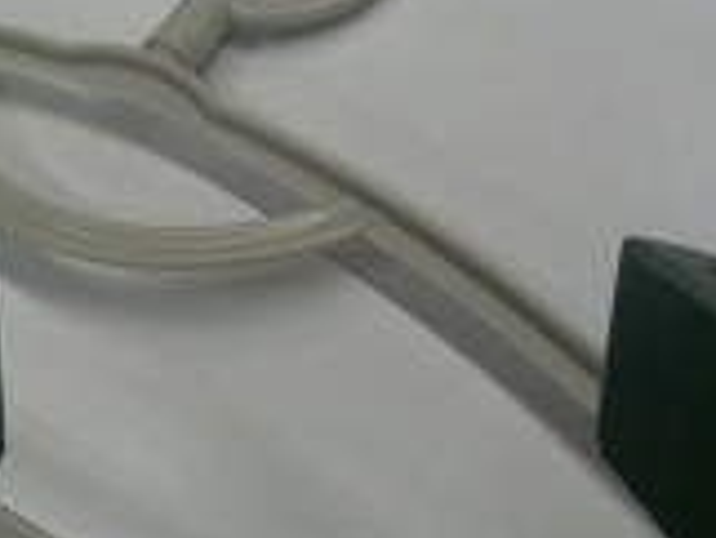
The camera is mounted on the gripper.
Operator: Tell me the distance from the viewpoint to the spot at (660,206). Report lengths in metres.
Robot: 0.203m
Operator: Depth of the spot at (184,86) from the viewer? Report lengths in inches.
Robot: 8.4in
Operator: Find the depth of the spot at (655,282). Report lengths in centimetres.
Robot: 9.7cm
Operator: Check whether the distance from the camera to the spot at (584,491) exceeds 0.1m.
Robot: Yes
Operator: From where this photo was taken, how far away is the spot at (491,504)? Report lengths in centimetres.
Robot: 17.8cm
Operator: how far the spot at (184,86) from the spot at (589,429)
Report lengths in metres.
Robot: 0.110m
